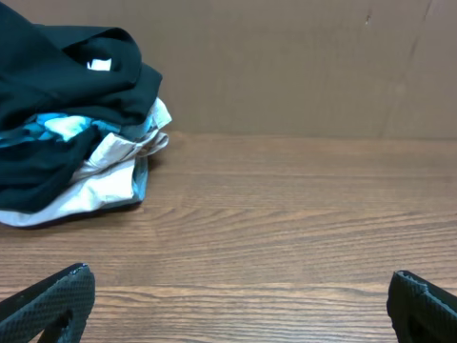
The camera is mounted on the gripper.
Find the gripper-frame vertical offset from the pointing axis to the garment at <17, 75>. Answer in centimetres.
2 cm up
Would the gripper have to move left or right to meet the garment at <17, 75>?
Left
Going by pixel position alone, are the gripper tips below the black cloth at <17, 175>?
Yes
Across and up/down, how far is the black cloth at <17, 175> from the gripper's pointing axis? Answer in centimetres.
23 cm left and 7 cm down
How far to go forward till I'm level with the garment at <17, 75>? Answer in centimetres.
25 cm
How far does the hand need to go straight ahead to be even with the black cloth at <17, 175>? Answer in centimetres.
20 cm
